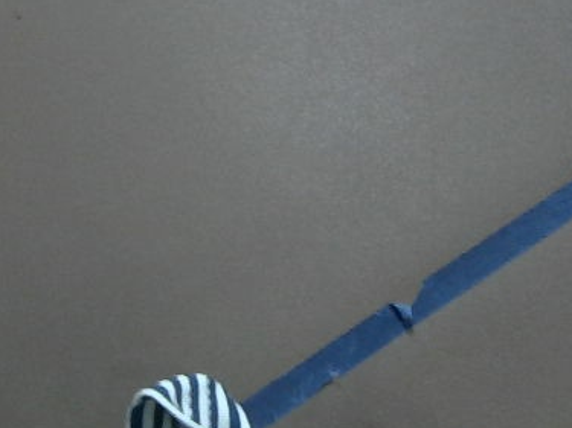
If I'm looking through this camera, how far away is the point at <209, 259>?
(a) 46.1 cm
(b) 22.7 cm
b

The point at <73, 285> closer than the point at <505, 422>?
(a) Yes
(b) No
b

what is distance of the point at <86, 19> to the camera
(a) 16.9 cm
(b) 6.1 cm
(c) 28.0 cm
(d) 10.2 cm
c

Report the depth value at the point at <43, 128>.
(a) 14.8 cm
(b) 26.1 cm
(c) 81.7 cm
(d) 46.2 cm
b

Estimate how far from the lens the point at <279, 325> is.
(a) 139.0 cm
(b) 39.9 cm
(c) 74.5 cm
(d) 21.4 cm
d

